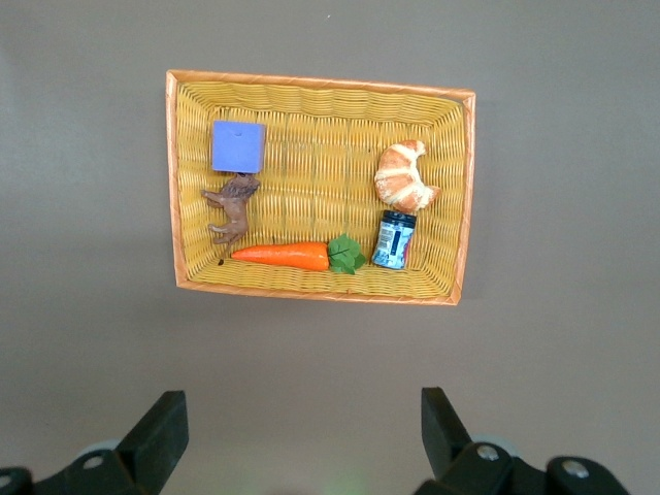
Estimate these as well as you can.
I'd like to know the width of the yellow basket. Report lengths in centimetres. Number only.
39.0
